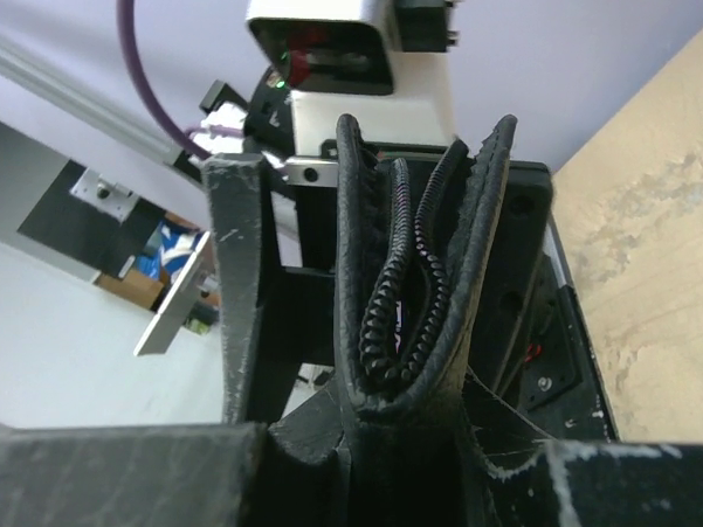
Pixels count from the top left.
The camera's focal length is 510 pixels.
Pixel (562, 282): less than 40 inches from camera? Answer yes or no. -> yes
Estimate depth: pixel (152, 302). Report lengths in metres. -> Around 3.283 metres.
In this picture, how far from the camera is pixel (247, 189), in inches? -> It's roughly 7.0 inches from the lens.
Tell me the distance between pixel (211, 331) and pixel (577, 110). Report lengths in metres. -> About 3.051 metres, straight-line.
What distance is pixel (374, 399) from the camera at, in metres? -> Pixel (374, 399) sits about 0.068 metres away.
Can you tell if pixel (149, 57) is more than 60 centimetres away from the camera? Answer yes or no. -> yes
